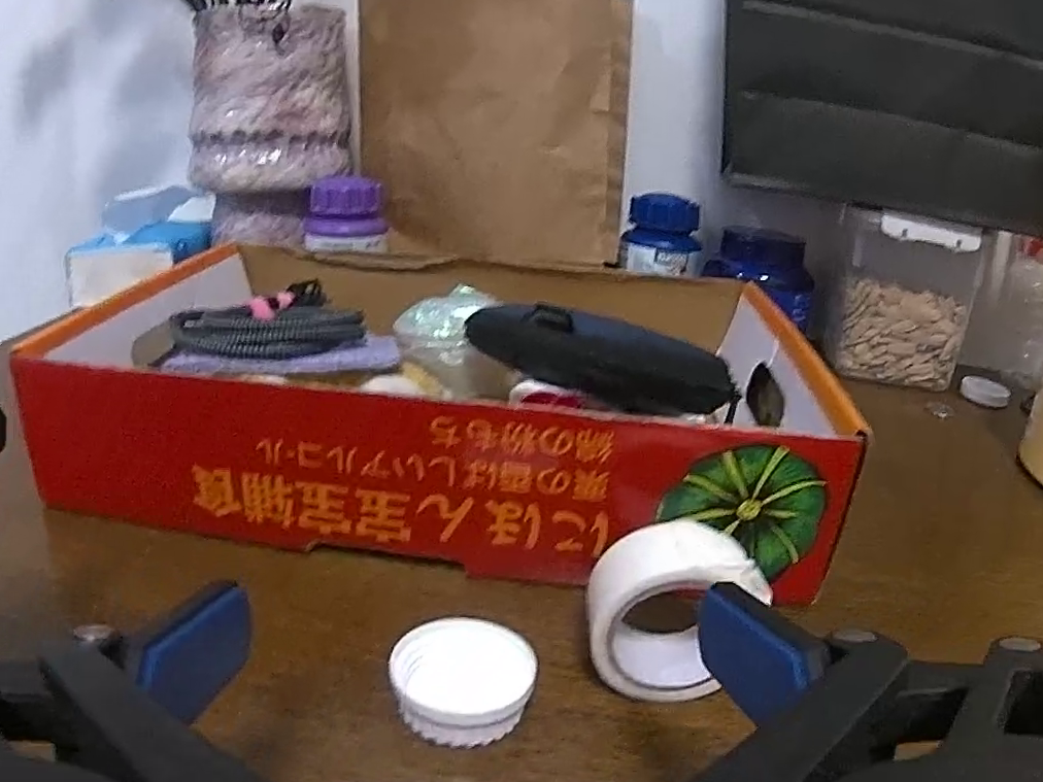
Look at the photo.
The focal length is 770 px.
1. For a two-finger grasp, how wide is the white screw cap? Use mm.
41 millimetres
2. How far off is the cluttered red cardboard box near (x=436, y=481) from the white screw cap near (x=464, y=679)? Use mm.
75 millimetres
3. Distance of the cluttered red cardboard box from the lens? Use mm.
258 millimetres
